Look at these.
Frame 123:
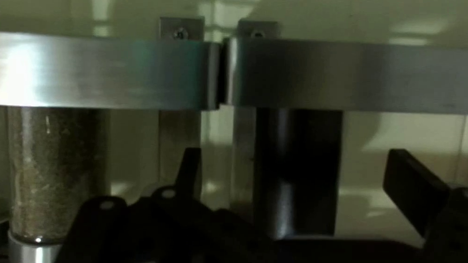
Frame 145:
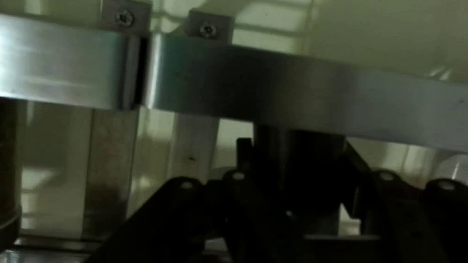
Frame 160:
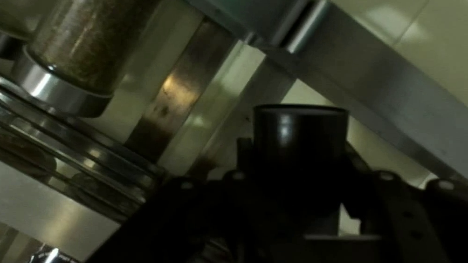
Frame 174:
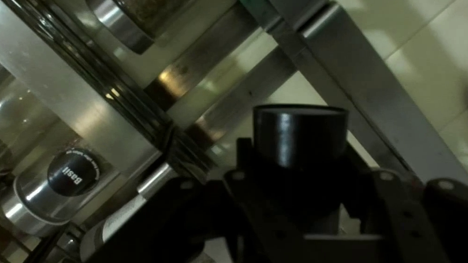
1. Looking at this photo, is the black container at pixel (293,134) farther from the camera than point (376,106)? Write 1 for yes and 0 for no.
0
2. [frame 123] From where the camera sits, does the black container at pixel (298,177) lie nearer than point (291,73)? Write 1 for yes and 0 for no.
0
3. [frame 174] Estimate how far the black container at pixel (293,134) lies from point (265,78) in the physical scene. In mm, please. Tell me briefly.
About 153 millimetres, straight-line.
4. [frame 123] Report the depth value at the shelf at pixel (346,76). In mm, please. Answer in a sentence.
Its depth is about 127 millimetres.
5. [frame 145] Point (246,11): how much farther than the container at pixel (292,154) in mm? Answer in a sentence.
I'd say 55 millimetres.
